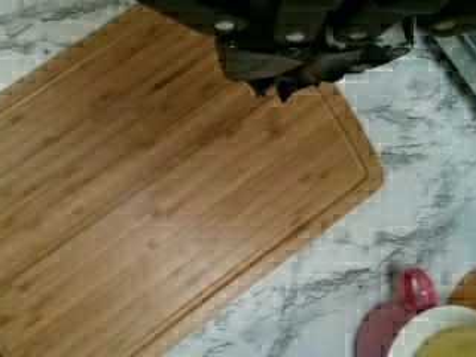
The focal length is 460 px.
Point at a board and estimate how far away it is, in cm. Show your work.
Pixel: (122, 191)
Endpoints: (50, 62), (216, 313)
Size in the image = √((216 − 50)² + (313 − 62)²) = 301 px
Actual size ≈ 29.2 cm
Distance from the camera = focal length × actual size / size in the image = 460 × 29.2 / 301 = 44.6 cm
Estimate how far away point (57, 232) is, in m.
0.432
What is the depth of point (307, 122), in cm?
45.6
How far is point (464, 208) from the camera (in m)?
0.471
